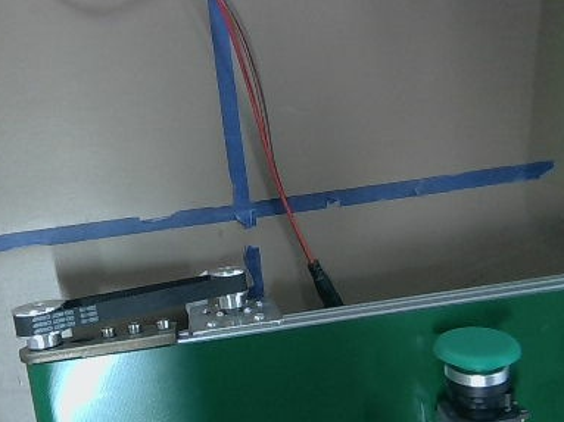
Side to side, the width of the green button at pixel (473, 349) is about 38 mm.
